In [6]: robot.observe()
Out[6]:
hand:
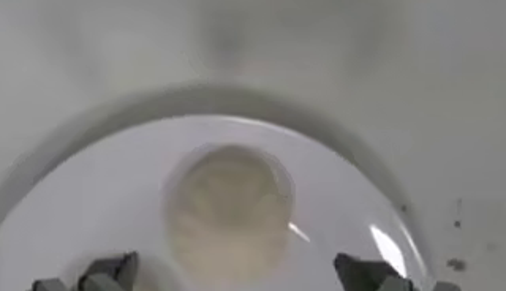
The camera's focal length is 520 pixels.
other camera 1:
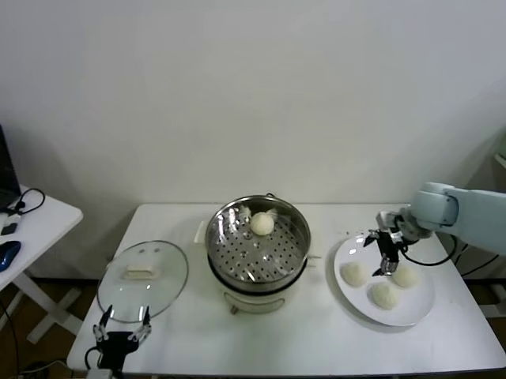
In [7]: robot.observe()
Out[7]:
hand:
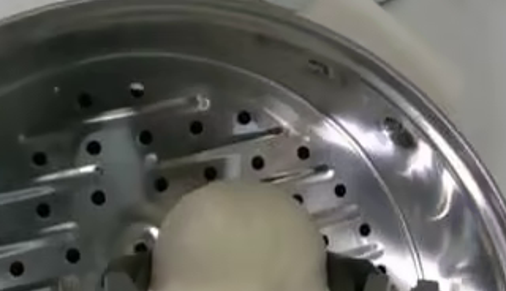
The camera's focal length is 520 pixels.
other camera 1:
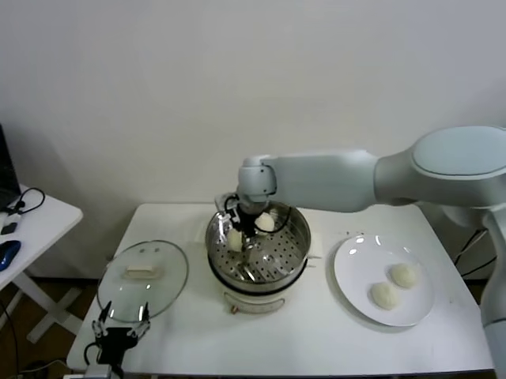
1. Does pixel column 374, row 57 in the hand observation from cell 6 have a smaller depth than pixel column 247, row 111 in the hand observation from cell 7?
No
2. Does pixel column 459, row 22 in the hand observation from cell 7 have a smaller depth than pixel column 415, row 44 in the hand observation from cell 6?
No
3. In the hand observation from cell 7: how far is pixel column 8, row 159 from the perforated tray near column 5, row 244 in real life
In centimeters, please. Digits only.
3.8
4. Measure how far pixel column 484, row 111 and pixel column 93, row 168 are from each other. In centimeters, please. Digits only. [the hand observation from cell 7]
36.8
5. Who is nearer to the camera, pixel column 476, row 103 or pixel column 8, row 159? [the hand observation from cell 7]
pixel column 8, row 159
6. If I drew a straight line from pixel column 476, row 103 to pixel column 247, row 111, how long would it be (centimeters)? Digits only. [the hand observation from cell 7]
29.3
